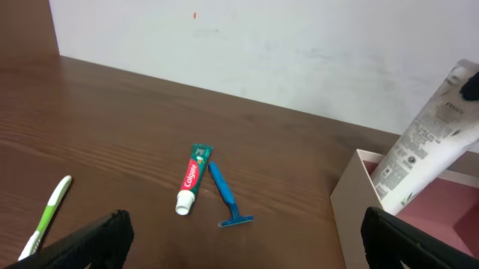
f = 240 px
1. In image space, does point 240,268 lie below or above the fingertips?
Below.
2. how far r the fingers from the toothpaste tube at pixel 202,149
11.8 in.
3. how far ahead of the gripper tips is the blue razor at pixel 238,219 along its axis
5.8 in.
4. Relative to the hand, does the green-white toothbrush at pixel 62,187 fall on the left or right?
Left.
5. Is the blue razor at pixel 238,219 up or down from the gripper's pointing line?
Down.
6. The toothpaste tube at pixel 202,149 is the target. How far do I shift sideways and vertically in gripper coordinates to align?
Left: 2.5 in; down: 4.7 in.
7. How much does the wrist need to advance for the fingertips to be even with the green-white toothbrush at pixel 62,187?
6.1 in.
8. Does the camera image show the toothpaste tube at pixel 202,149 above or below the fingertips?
Above.
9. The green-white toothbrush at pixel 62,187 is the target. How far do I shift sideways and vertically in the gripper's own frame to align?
Left: 8.2 in; down: 4.2 in.
